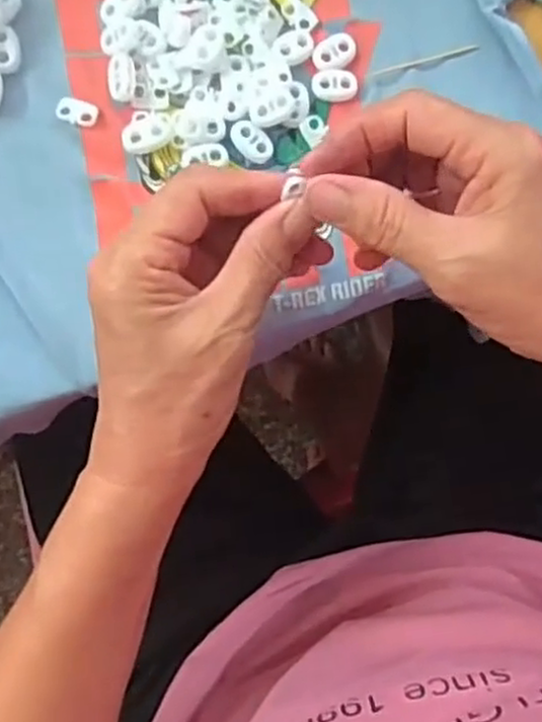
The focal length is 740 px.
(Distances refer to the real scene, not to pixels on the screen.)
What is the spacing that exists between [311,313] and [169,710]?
237mm

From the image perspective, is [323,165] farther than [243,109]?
No

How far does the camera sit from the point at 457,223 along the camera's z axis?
0.257 metres

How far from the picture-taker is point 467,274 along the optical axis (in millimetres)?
254

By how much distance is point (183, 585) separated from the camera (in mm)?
494

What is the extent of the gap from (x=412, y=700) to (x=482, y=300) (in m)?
0.147

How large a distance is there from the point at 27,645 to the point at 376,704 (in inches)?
5.13

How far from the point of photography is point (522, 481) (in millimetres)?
472

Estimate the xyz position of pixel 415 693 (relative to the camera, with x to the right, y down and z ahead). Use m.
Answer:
(0.054, 0.122, 0.273)

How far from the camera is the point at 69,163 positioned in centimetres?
36.9

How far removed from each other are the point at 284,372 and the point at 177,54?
50.7 cm

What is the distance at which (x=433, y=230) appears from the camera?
0.848 feet

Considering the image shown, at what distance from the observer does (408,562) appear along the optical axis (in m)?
0.404

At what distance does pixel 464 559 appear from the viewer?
1.329ft

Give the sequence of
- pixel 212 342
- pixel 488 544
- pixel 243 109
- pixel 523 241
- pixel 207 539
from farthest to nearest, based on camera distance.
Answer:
pixel 207 539, pixel 488 544, pixel 243 109, pixel 212 342, pixel 523 241

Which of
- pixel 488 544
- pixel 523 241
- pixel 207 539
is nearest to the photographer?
pixel 523 241

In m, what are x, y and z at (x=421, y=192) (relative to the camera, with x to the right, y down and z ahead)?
(0.066, -0.073, 0.313)

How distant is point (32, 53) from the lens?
0.363 m

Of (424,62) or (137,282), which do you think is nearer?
(137,282)

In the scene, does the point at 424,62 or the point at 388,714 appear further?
the point at 424,62

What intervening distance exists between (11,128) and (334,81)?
0.157 meters

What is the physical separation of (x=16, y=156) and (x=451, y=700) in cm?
30.3

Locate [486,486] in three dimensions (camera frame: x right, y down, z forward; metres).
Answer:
(0.143, 0.083, 0.479)
